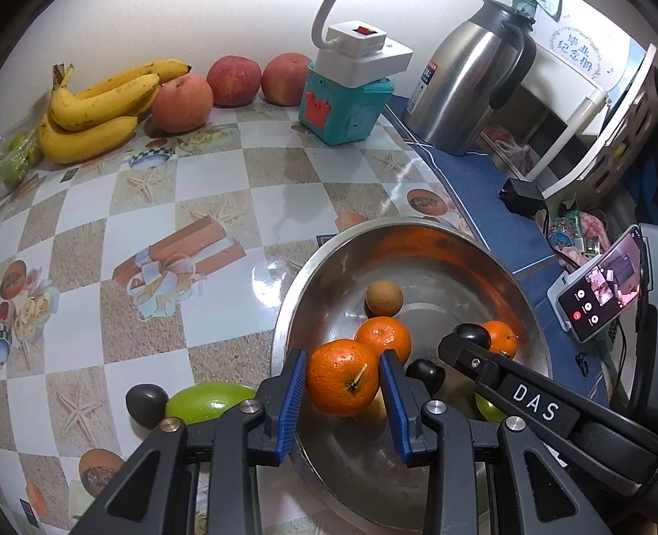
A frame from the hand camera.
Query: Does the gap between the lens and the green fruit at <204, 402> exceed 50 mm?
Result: Yes
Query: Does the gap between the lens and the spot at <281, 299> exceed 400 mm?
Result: No
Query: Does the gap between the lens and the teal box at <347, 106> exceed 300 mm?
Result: No
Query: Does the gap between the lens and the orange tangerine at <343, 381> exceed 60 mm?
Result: Yes
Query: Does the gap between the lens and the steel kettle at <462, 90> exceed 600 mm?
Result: No
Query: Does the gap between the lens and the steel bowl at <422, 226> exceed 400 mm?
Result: No
